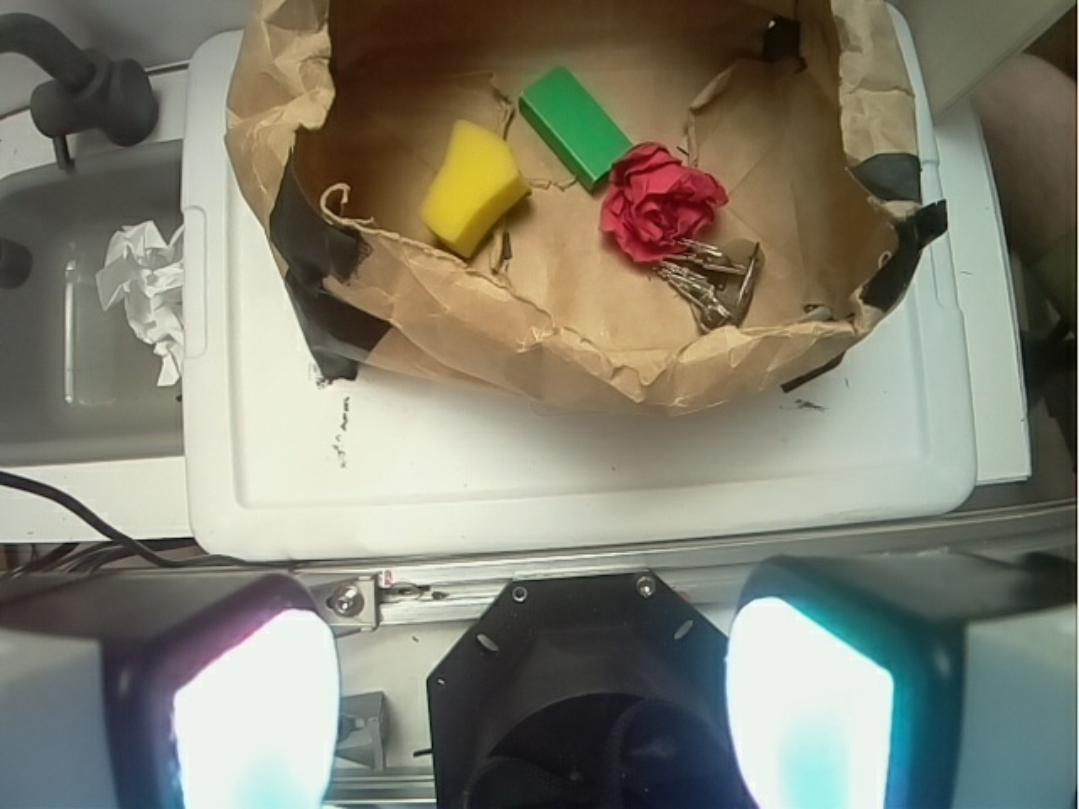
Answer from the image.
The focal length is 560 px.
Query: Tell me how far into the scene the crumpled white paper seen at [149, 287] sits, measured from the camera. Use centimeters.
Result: 32.1
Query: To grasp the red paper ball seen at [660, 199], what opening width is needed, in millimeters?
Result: 51
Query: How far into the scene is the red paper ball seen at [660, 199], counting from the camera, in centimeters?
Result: 25.4
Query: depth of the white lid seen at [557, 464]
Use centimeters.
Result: 28.6
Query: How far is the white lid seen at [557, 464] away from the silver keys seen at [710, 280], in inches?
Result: 4.8
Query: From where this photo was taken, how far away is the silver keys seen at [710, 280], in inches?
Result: 11.2
